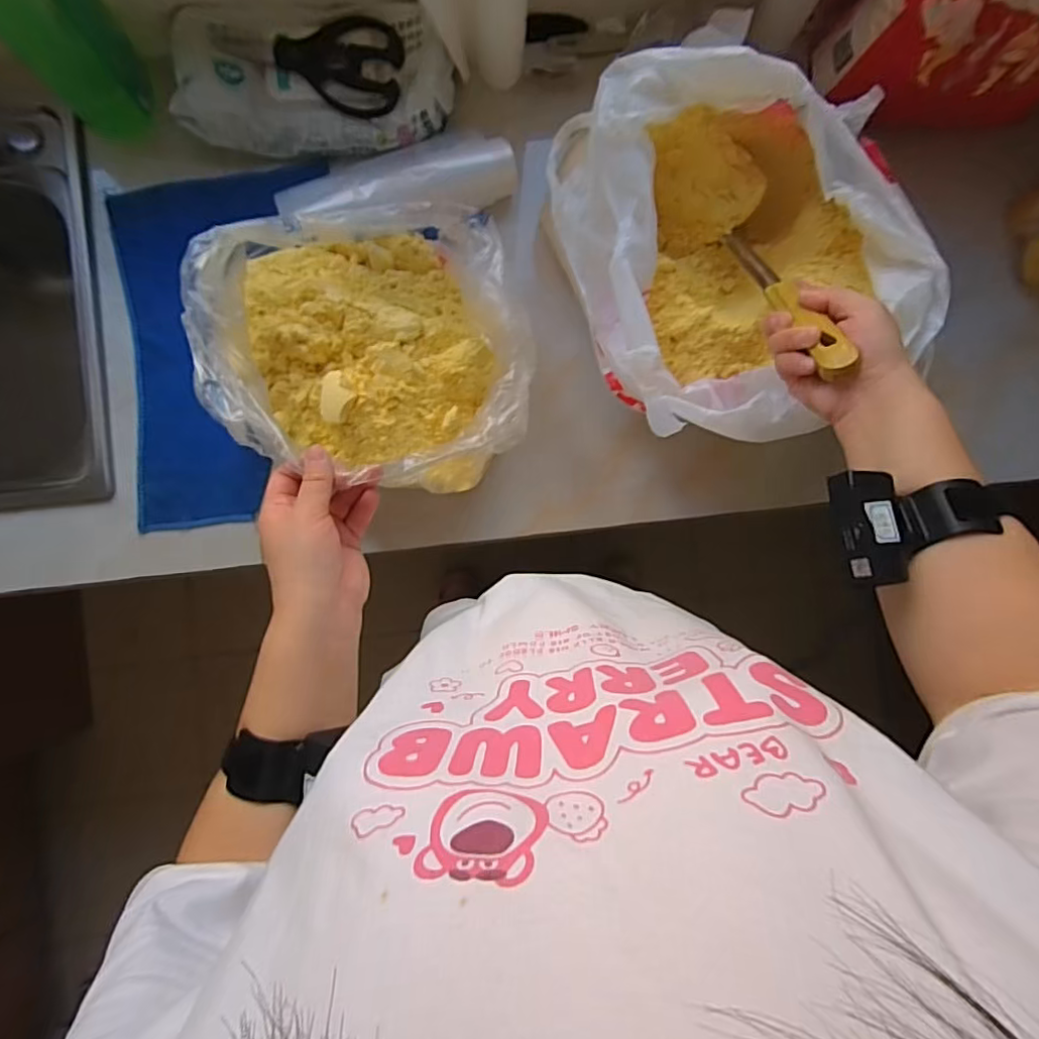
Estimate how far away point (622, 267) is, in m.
0.470
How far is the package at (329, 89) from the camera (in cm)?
59.2
